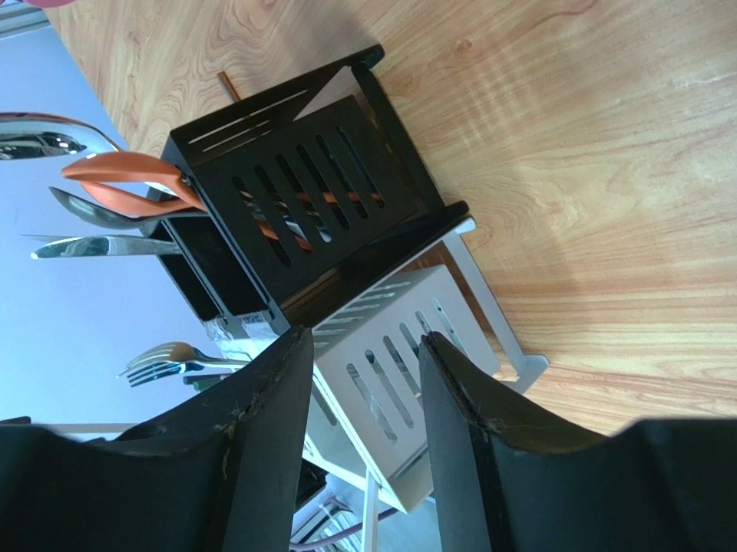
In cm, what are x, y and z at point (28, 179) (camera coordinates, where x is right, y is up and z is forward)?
(-54.5, 15.6, 78.1)

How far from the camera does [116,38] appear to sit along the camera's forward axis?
0.577 m

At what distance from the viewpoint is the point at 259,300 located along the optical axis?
0.299 meters

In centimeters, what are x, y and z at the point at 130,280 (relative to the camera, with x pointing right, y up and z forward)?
(-40.8, -0.8, 84.5)

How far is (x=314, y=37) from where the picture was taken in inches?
12.33

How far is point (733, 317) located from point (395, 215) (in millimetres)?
165

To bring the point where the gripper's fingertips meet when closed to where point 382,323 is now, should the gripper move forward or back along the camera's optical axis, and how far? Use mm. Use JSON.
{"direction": "forward", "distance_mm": 120}

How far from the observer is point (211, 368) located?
0.386 meters

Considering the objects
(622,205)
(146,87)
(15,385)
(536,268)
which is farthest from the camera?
(15,385)

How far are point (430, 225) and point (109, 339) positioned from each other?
0.728 m

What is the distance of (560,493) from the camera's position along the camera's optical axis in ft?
0.153

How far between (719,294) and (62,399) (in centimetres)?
88.6

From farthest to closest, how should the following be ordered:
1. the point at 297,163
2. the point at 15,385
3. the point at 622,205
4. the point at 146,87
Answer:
the point at 15,385 → the point at 146,87 → the point at 297,163 → the point at 622,205

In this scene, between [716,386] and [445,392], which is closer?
[445,392]

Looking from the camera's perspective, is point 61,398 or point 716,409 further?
point 61,398

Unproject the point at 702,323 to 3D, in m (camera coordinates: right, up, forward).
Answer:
(0.150, -0.021, 0.221)

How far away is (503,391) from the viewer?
9.2cm

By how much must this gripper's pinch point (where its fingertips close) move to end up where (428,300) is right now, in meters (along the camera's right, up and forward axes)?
(0.037, 0.002, 0.138)

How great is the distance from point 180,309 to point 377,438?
0.714 meters

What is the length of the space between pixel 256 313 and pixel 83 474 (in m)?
0.223

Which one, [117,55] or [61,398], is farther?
[61,398]

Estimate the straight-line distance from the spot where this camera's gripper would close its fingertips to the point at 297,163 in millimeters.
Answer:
132

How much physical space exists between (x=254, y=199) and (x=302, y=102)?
0.224ft

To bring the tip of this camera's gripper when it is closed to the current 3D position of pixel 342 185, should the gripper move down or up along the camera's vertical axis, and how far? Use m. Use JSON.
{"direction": "up", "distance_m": 0.065}

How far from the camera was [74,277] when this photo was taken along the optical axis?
2.643 ft

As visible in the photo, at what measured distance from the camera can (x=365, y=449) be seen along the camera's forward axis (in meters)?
0.247

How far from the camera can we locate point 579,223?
9.52 inches
